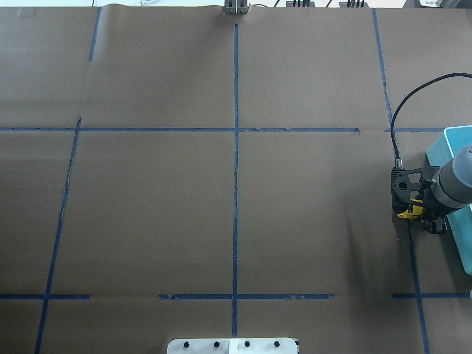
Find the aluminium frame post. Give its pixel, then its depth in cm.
(236, 2), 99.2 cm
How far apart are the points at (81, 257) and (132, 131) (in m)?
0.324
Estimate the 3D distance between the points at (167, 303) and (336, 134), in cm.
56.6
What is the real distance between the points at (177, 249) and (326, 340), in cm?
36.8
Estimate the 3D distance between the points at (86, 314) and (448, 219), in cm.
82.3
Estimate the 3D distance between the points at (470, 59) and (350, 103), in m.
0.379
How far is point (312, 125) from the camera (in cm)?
90.1
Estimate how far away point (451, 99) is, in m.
0.936
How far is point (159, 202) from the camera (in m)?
0.829
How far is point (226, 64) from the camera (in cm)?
97.2
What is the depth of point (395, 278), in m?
0.771
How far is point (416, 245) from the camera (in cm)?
79.6
